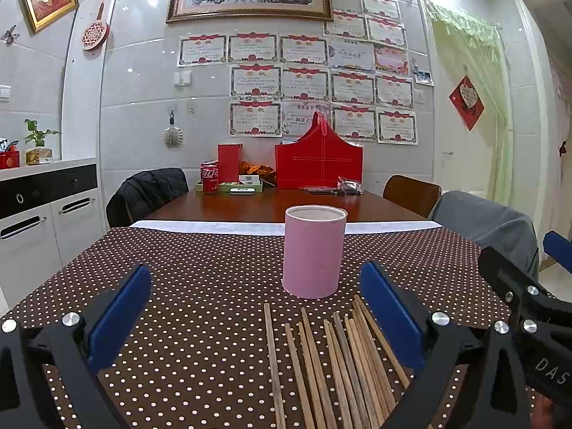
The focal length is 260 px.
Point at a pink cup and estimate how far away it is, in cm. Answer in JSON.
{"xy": [313, 228], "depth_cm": 29.0}
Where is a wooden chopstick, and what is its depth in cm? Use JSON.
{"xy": [271, 348], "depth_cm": 21.8}
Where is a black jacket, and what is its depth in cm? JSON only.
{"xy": [143, 193], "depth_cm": 83.7}
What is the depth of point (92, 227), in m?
1.299
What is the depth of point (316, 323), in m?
0.253
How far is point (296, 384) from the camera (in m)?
0.169
